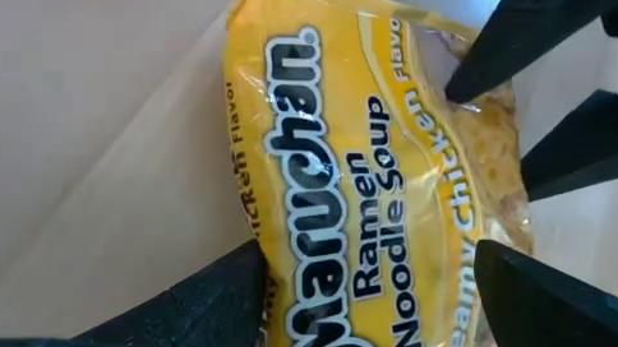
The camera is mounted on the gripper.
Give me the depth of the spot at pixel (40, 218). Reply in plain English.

Somewhere near 107 mm.

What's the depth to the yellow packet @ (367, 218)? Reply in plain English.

Around 111 mm.

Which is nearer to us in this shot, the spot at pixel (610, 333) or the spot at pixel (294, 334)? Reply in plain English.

Looks like the spot at pixel (610, 333).

